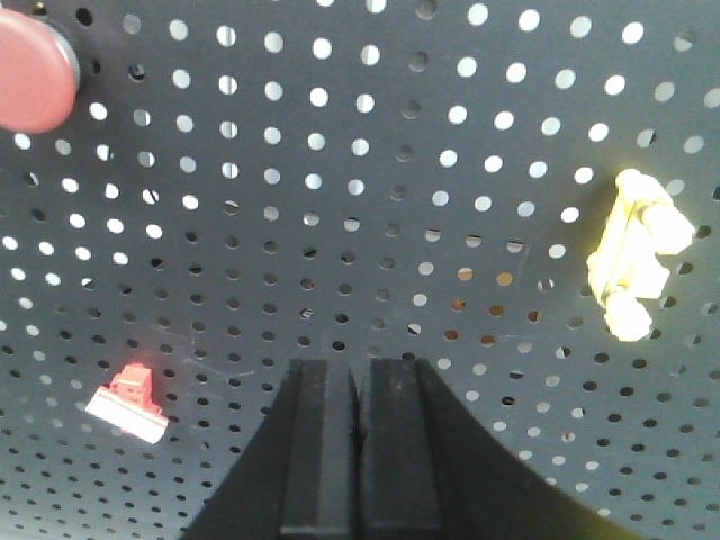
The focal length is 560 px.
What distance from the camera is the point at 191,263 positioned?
0.242m

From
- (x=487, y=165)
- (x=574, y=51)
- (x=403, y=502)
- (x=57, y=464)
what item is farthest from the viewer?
(x=57, y=464)

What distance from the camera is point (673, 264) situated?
0.219 meters

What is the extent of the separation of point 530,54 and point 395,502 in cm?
15.8

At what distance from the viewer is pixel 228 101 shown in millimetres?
203

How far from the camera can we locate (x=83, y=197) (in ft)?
0.758

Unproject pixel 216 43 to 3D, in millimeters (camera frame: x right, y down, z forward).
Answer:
(-49, -72, 194)

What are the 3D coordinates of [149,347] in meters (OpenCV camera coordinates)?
(-0.101, 0.046, 0.271)

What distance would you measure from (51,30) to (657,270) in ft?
0.714

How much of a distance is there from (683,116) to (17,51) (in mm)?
222

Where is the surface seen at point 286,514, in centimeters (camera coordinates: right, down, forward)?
(-0.9, 3.2, 6.8)

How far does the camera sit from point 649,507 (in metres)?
0.293

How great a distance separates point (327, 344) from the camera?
0.839 ft

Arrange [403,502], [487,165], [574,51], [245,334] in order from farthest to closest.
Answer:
[245,334] → [487,165] → [574,51] → [403,502]

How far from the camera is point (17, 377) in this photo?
11.56 inches

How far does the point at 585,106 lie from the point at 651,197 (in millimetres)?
38

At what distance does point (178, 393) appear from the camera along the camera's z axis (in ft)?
0.939

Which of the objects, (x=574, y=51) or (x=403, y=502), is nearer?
(x=403, y=502)

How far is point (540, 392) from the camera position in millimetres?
256

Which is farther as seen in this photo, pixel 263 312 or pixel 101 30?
pixel 263 312

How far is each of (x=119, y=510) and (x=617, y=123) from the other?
0.345 m

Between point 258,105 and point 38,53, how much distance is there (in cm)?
7.1

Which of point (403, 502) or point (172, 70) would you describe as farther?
point (172, 70)
